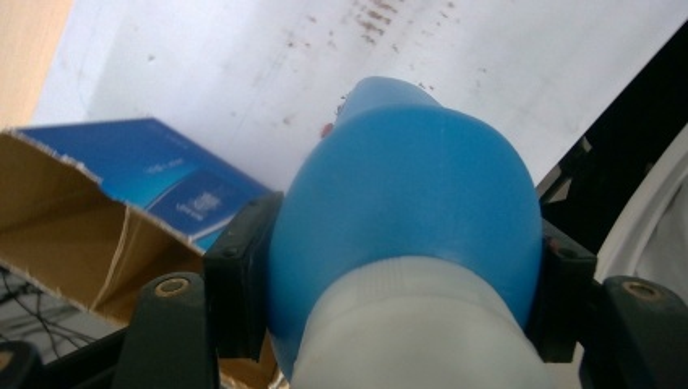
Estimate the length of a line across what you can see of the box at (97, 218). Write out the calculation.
Real size ~ 18.6 cm
Opposite edges: (52, 292), (158, 121)
Size in pixels = sqrt((158 - 52)**2 + (292 - 121)**2) = 201 px
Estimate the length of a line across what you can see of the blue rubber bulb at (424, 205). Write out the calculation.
Real size ~ 5.8 cm
Opposite edges: (271, 241), (530, 182)
Size in pixels = sqrt((530 - 271)**2 + (241 - 182)**2) = 266 px
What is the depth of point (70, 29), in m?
0.367
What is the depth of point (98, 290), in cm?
28.1
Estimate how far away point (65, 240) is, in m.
0.303
